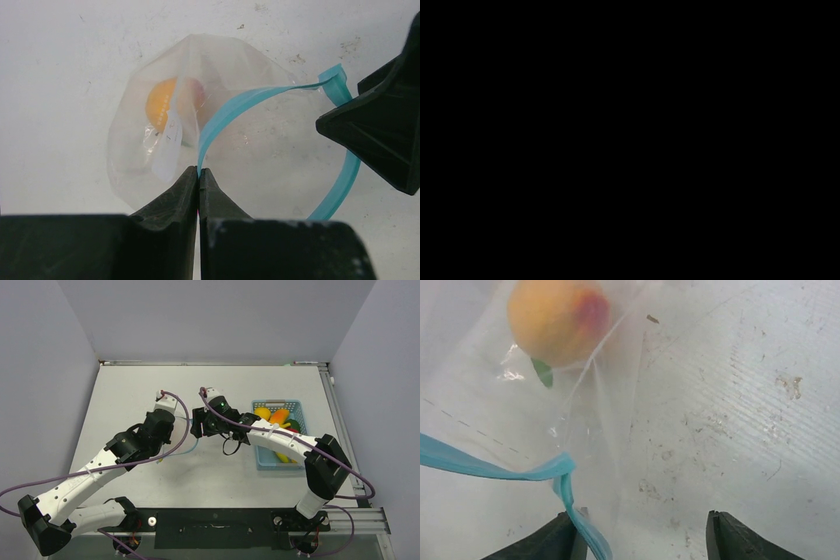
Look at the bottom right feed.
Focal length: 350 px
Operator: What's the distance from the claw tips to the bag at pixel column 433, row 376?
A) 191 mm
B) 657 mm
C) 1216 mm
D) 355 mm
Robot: D)
